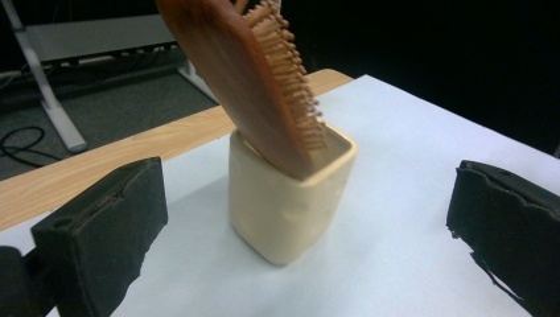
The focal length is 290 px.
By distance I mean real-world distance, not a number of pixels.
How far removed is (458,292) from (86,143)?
1.415 m

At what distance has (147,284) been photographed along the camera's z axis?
0.776 feet

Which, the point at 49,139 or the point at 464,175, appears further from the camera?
the point at 49,139

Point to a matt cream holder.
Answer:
(287,198)

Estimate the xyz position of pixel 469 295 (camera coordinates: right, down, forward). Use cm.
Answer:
(17.7, 12.8, 26.6)

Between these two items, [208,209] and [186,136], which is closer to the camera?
[208,209]

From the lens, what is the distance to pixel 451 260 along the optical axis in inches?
11.50

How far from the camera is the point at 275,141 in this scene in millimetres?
160

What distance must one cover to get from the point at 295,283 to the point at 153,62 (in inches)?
78.63

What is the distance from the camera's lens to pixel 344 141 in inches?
9.42

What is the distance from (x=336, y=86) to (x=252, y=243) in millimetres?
432

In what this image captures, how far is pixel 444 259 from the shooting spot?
29.3 centimetres

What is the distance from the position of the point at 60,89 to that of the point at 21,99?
173 mm

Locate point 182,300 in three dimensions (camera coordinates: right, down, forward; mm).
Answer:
(-79, 115, 231)

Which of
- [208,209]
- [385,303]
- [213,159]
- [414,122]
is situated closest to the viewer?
[385,303]

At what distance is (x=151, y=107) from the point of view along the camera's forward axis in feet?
4.985

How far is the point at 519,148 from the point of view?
1.563 ft

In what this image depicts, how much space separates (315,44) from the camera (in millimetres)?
1421
